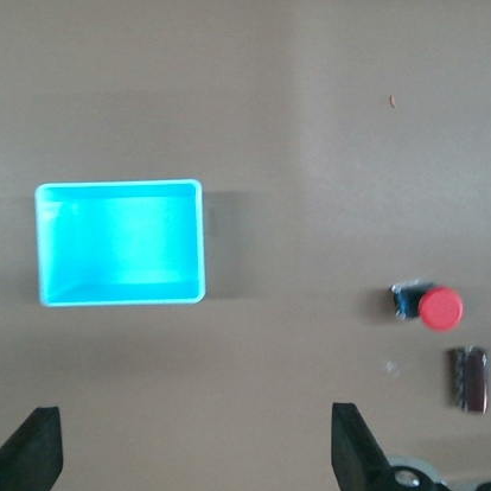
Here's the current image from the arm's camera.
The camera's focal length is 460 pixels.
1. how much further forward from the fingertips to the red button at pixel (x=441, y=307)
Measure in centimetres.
Around 24.0 cm
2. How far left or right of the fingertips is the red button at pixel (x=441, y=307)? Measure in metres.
0.199 m right
